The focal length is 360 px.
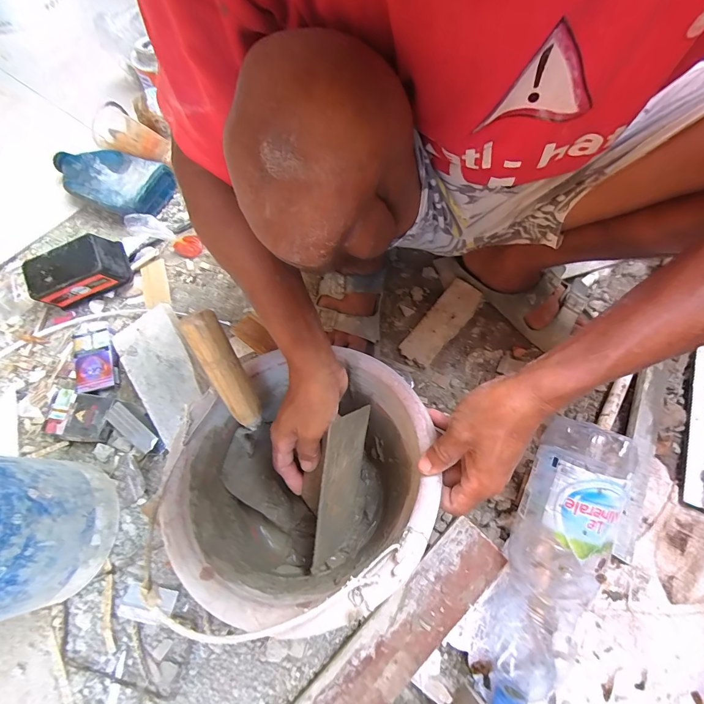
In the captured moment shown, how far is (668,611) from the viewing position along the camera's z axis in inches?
15.60

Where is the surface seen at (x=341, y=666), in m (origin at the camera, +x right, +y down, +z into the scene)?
(-0.012, 0.349, 0.403)

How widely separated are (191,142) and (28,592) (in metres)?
0.483

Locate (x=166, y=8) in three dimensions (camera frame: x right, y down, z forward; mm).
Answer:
(-110, -203, 215)

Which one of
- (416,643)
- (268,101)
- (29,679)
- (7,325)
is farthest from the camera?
(7,325)

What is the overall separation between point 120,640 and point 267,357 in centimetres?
38.7

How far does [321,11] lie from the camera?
0.200m

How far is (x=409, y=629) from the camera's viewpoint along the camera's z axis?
1.335 ft

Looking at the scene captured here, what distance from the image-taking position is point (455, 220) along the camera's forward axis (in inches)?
17.34

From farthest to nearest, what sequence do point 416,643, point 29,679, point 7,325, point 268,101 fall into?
1. point 7,325
2. point 29,679
3. point 416,643
4. point 268,101

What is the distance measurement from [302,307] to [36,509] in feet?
1.165

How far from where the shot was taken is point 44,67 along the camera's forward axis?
33.13 inches

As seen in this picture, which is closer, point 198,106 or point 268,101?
point 268,101

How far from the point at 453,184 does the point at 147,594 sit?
45.8 cm

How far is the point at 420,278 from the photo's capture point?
62.0 cm

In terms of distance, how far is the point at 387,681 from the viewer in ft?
1.292

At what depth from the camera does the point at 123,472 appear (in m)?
0.509

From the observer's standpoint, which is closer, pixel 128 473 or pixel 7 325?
pixel 128 473

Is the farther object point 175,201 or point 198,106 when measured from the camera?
point 175,201

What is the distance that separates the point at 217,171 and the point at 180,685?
0.552 m

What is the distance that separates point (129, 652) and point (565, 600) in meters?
0.512

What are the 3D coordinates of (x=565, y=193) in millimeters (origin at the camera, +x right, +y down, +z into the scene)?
(228, -168, 386)

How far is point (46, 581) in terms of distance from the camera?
1.302 feet
